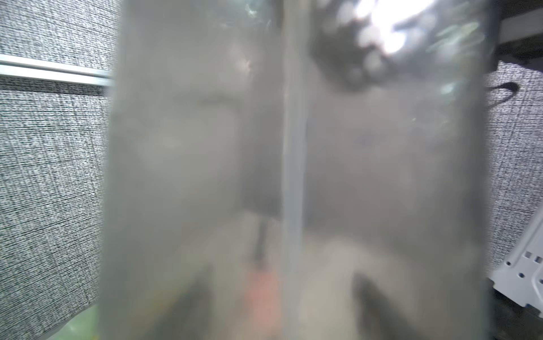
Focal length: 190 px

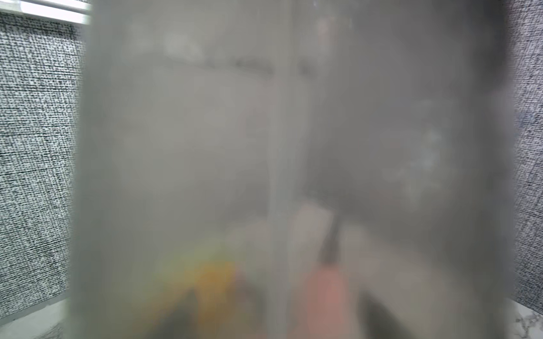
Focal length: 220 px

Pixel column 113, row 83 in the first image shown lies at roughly 0.340 m from the camera.
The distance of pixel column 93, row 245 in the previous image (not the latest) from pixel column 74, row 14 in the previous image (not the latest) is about 0.456 m.
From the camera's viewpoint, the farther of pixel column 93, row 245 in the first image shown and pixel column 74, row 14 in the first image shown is pixel column 93, row 245 in the first image shown.
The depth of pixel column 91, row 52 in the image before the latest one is 0.395 m.
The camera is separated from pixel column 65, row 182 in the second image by 0.409 m.
